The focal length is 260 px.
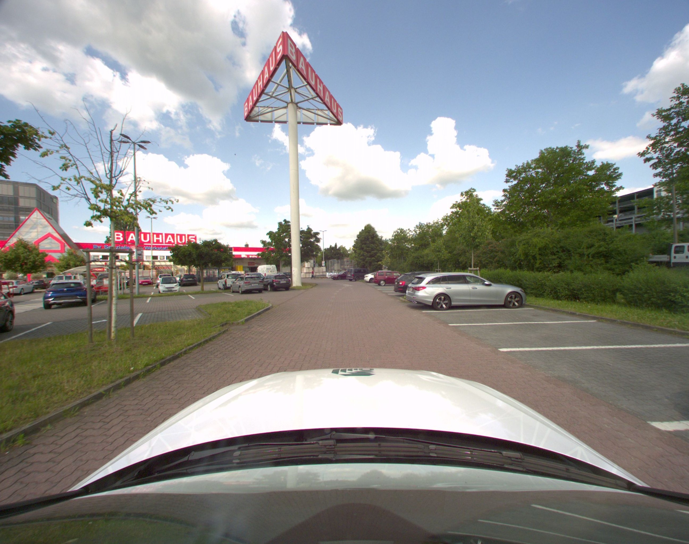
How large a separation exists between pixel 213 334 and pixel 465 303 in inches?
342

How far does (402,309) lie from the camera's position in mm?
10293

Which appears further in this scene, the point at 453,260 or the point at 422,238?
the point at 422,238

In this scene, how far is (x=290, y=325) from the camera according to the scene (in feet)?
24.9

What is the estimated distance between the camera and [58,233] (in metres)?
50.4

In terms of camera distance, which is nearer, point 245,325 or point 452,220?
point 245,325

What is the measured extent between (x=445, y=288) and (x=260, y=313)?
7016 mm

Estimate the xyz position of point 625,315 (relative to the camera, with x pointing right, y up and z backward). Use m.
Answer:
(7.90, -1.28, -7.37)

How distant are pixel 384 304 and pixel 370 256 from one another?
36313 mm

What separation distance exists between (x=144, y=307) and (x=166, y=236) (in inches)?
2552

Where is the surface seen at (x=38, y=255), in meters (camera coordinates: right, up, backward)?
(-33.74, 1.60, -28.02)

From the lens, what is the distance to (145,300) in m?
18.4

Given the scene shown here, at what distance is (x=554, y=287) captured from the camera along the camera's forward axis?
36.1 ft

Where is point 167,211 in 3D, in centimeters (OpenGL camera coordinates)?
(-402, 129, -569)

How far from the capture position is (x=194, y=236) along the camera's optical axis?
70.3m

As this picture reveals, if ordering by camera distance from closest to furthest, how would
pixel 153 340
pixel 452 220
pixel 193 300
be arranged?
pixel 153 340
pixel 193 300
pixel 452 220

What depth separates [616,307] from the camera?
27.4 ft

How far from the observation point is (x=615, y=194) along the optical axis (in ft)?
79.2

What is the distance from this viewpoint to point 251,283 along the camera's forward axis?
20.1 metres

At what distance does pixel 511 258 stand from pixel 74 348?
73.7 ft

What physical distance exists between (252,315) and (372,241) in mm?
39856

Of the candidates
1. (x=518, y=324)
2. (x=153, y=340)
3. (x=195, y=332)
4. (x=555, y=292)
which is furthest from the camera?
(x=555, y=292)
